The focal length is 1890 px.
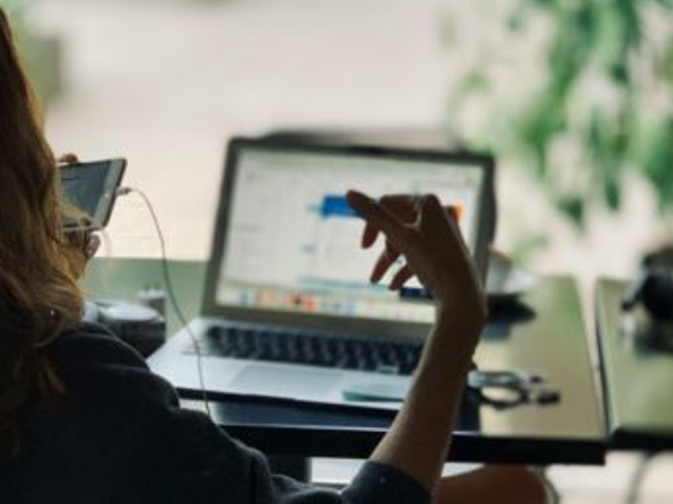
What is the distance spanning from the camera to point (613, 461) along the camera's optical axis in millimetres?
3976

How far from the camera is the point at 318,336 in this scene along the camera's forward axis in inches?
88.0

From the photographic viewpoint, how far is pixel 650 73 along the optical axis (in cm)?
391

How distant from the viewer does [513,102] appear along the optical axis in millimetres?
4057

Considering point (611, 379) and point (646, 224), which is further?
point (646, 224)

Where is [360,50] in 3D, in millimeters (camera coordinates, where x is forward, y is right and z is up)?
(8325, 104, 890)

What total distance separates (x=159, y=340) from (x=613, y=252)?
3.43 metres

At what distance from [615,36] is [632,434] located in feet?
6.06

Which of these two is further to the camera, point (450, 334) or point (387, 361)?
point (387, 361)

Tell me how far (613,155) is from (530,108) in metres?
0.20

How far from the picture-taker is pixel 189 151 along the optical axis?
6382 mm

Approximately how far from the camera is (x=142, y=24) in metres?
8.86

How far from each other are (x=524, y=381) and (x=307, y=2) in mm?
7734

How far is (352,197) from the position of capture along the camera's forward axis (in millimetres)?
1735

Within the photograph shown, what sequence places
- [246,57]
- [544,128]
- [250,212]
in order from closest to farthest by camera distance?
[250,212], [544,128], [246,57]

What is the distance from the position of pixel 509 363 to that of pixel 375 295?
0.18m

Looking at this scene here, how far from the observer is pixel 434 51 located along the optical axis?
8.27 metres

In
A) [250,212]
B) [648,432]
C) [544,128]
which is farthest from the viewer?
[544,128]

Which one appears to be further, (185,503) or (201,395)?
(201,395)

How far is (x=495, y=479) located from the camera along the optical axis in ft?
6.94

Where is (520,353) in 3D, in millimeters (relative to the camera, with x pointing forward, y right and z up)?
(2237, 218, -121)

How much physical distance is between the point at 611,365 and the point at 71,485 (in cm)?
87

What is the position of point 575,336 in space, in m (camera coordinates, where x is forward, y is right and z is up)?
(2.33, 0.29, -0.10)
